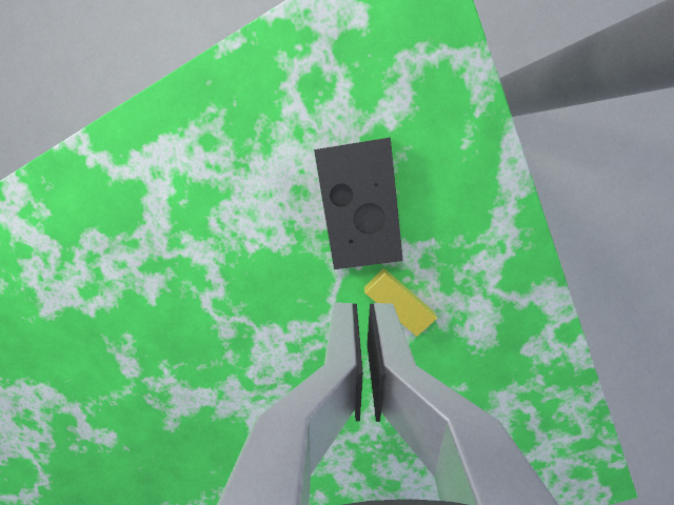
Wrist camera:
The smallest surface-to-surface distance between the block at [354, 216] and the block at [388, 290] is 1.4 cm.
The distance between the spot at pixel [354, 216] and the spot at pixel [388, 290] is 9.8 cm.
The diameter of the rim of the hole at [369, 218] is 3.4 cm.
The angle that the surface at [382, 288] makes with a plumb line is 90 deg.
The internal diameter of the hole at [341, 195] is 2.5 cm.
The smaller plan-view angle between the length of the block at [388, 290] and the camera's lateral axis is 41 deg.
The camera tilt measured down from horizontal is 72 deg.
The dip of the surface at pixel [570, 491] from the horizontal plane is 0 deg.
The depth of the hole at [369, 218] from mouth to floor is 0.7 cm.
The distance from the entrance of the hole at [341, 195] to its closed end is 1.3 cm.
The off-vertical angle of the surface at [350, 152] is 90 deg.
